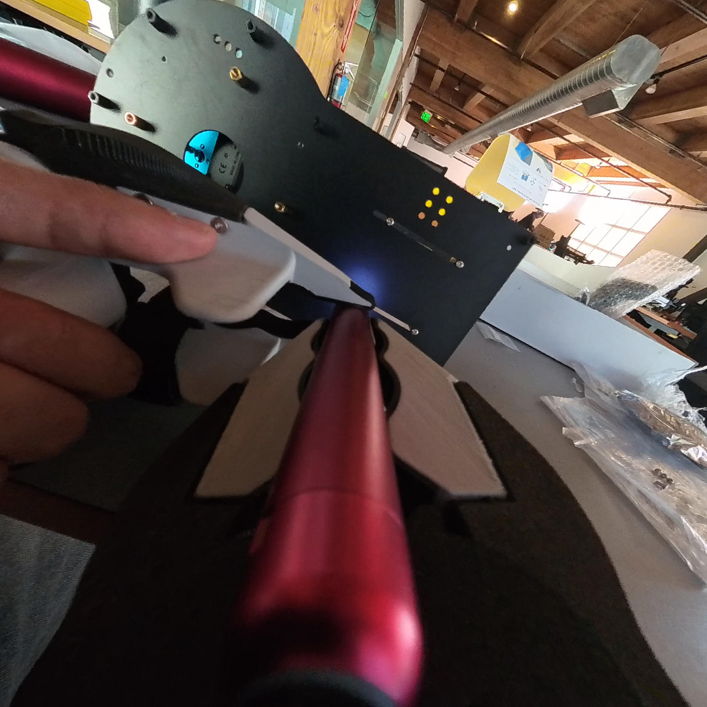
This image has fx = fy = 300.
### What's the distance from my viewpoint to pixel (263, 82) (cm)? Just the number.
17.2

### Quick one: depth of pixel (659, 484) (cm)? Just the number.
26.9

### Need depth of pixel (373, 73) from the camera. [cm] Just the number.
402.9

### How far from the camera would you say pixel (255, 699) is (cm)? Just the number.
3.7

